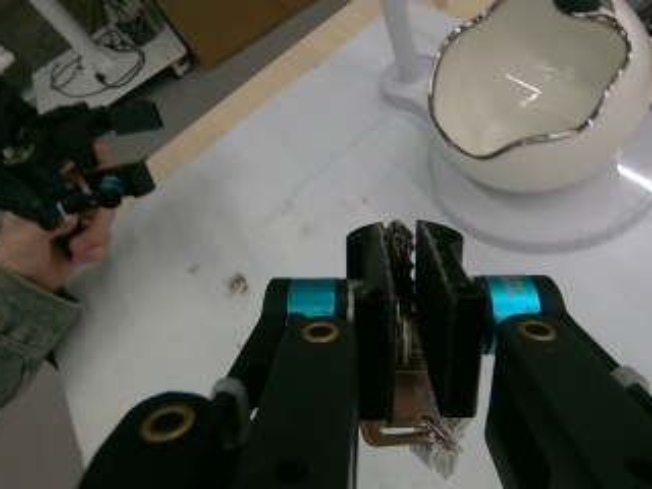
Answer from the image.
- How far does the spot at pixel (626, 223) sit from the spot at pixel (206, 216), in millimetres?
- 346 mm
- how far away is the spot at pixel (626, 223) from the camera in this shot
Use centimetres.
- 27.3 cm
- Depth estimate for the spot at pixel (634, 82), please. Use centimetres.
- 22.2 cm
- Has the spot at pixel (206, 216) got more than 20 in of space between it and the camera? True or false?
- False
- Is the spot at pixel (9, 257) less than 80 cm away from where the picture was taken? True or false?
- True
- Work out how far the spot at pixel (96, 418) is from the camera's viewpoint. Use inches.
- 14.1 in
